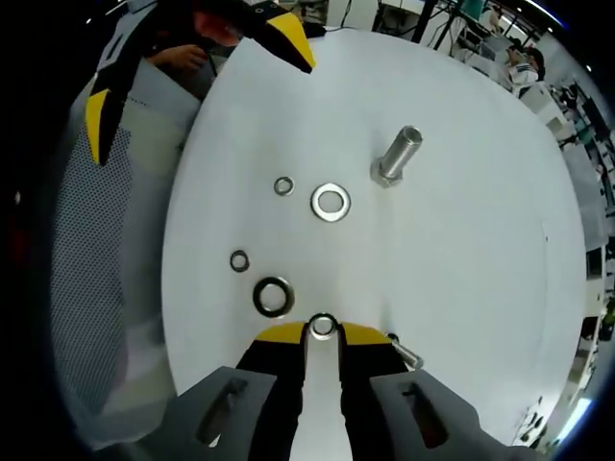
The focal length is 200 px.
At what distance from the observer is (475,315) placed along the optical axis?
16.1cm

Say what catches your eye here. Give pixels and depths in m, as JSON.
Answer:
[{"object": "small washer", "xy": [323, 325], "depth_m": 0.128}]

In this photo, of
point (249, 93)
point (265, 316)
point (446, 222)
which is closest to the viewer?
point (265, 316)

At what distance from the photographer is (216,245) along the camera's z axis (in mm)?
170

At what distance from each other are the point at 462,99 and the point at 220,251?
441mm

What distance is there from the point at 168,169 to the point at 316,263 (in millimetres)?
203

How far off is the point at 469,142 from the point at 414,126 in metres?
0.098

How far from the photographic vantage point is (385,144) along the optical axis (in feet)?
0.644

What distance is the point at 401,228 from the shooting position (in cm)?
17.8

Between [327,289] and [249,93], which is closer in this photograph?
[327,289]

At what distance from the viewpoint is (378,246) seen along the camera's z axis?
17.4 centimetres

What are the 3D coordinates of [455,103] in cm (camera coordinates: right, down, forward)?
(23.4, -22.0, 22.6)

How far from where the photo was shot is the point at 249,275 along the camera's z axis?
0.544ft

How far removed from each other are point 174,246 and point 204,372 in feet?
0.424

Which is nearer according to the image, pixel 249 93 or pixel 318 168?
pixel 318 168

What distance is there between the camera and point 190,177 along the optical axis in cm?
18.4

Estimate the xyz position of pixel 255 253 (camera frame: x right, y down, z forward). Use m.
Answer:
(-0.051, 0.016, 0.170)

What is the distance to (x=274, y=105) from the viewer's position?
20.5cm
